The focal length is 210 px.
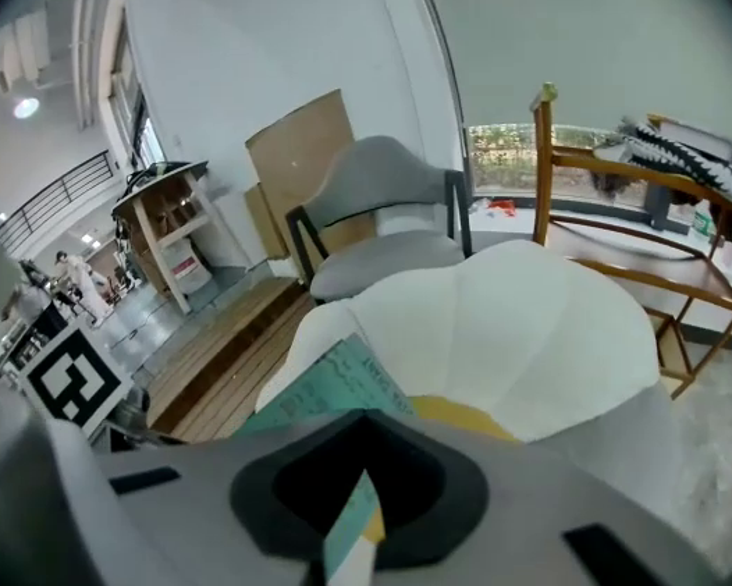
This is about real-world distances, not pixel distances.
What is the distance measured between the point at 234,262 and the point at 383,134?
1405 mm

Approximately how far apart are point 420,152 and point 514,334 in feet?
2.223

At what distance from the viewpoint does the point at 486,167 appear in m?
0.835

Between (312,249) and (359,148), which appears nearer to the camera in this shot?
(359,148)

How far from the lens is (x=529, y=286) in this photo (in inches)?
13.42

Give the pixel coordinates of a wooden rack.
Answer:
(607, 244)

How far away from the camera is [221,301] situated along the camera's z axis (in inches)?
45.50

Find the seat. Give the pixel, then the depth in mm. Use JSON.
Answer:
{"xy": [554, 326], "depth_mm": 308}

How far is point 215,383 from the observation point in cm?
81.6

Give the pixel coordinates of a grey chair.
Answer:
[372, 215]

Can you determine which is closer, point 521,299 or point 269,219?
point 521,299

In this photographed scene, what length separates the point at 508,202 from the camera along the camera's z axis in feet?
2.666

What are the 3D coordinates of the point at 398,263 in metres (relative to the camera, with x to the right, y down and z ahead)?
(0.089, -0.080, 0.567)

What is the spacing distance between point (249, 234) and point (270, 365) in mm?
927

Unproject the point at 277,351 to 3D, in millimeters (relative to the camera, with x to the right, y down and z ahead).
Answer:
(-417, 272, 921)

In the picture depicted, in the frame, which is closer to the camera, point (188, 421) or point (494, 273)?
point (494, 273)

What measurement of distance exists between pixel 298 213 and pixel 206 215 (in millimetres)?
888

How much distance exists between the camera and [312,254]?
3.714ft

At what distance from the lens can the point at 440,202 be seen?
0.662 metres

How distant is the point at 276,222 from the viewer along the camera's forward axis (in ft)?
3.955
